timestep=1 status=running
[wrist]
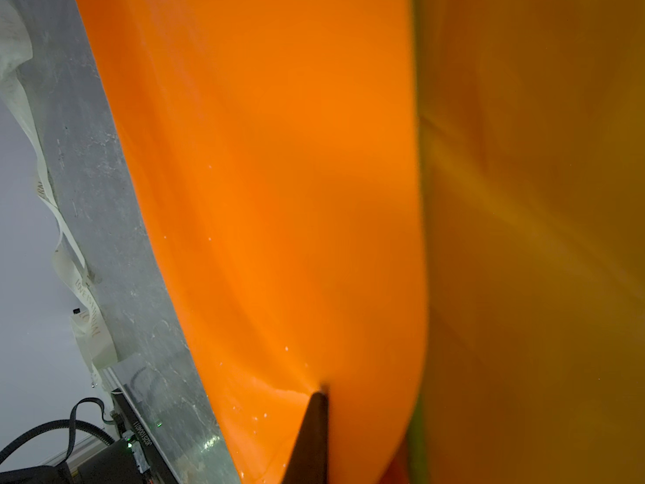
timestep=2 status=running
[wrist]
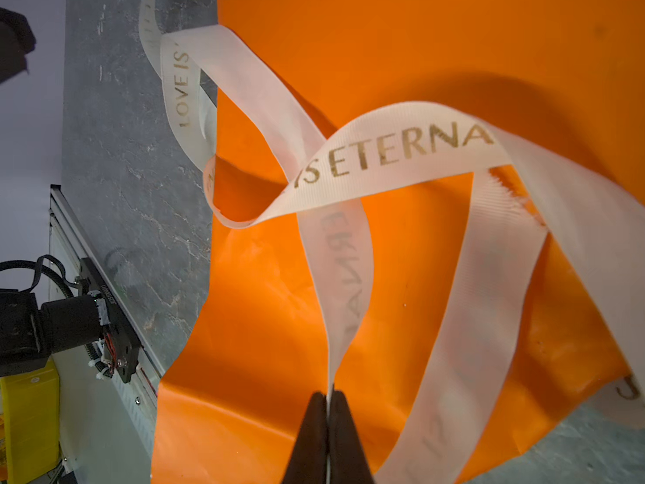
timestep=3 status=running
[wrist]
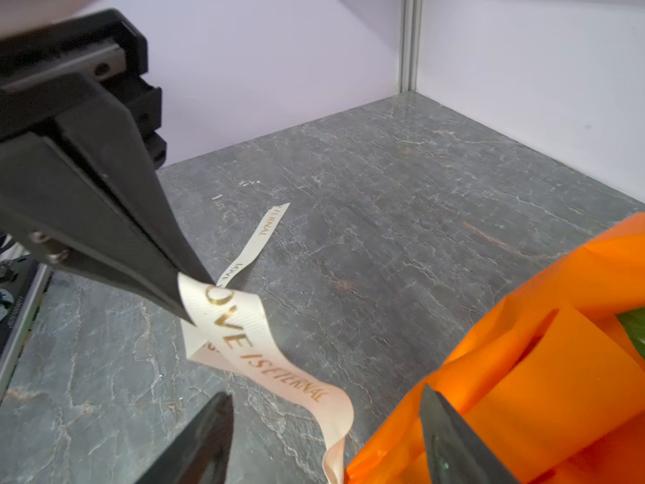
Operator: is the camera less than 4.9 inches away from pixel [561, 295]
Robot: no
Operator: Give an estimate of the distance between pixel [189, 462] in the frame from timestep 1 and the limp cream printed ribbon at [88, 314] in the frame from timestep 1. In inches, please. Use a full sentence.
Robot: The 3D distance between pixel [189, 462] in the frame from timestep 1 and the limp cream printed ribbon at [88, 314] in the frame from timestep 1 comes to 10.3 inches.
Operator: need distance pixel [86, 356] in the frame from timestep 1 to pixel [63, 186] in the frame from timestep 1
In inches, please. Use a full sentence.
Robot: The distance from pixel [86, 356] in the frame from timestep 1 to pixel [63, 186] in the frame from timestep 1 is 8.0 inches.
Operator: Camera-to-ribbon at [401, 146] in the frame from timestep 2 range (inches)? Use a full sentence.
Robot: The camera is separated from the ribbon at [401, 146] in the frame from timestep 2 by 3.9 inches.
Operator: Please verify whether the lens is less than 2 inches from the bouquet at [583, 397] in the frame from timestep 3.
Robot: no
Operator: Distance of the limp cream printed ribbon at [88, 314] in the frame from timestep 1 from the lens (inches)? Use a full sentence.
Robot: The limp cream printed ribbon at [88, 314] in the frame from timestep 1 lies at roughly 16.1 inches from the camera.
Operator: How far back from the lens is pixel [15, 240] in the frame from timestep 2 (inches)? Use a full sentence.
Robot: The distance from the camera to pixel [15, 240] in the frame from timestep 2 is 23.0 inches.
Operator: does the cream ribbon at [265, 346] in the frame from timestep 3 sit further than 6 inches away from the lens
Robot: no
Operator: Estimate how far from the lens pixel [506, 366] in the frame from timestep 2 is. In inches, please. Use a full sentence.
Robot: From the look of it, pixel [506, 366] in the frame from timestep 2 is 4.0 inches from the camera.
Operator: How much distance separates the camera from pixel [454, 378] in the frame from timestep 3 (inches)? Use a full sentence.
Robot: In camera coordinates, pixel [454, 378] in the frame from timestep 3 has a depth of 6.4 inches.
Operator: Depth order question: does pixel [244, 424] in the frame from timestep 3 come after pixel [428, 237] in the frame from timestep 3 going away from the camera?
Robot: no
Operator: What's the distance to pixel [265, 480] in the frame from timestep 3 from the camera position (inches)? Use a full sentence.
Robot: Relative to the camera, pixel [265, 480] in the frame from timestep 3 sits at a depth of 8.3 inches.
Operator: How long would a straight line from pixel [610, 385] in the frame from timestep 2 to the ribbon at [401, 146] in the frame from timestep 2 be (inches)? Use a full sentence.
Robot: A string stretched from pixel [610, 385] in the frame from timestep 2 to the ribbon at [401, 146] in the frame from timestep 2 would measure 3.7 inches.
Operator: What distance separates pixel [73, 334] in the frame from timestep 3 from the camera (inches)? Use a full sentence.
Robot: The camera is separated from pixel [73, 334] in the frame from timestep 3 by 12.8 inches.
